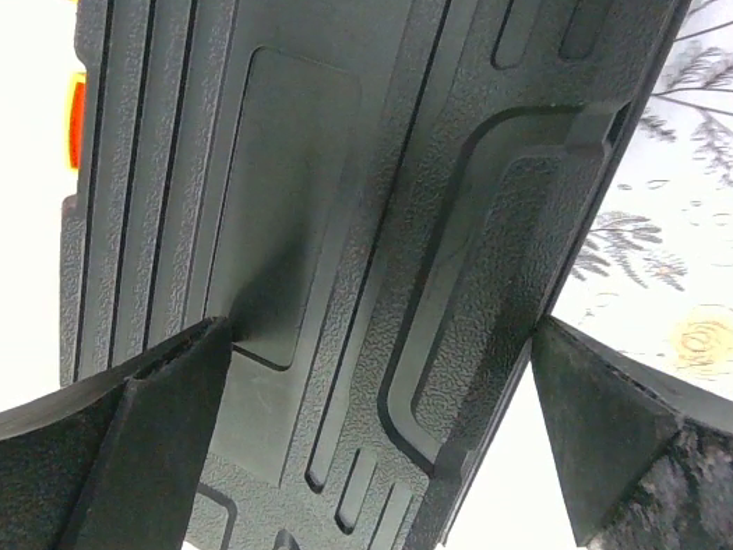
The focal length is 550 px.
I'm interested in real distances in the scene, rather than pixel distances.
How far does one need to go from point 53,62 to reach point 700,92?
9.66 inches

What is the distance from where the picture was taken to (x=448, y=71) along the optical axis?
0.379 feet

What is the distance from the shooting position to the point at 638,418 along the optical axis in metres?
0.085

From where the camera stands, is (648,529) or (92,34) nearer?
(648,529)

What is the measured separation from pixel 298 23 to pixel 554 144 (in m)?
0.064

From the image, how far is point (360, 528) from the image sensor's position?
156mm

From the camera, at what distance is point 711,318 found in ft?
0.550

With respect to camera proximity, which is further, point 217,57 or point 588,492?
point 217,57

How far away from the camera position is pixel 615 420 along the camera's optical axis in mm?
94

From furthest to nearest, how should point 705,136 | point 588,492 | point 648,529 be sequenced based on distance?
point 705,136 → point 588,492 → point 648,529

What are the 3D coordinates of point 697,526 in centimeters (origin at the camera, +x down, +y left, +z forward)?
(3.3, -4.3, 7.0)

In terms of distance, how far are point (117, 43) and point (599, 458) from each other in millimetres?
150

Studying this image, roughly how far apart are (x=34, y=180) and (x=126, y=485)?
0.215 metres

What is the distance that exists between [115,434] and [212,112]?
0.273ft

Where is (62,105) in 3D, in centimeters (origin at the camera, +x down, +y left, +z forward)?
(-7.4, 13.2, 23.6)

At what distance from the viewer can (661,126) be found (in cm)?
15.7

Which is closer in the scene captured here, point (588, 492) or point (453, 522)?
point (588, 492)

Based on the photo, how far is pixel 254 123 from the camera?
135mm

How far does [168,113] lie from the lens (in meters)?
0.142

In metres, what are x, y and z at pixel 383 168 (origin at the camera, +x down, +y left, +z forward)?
(-0.025, -0.004, 0.126)

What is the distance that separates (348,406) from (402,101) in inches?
3.11

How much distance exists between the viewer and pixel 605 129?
0.358 feet

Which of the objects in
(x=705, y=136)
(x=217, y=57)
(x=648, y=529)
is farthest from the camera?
(x=705, y=136)
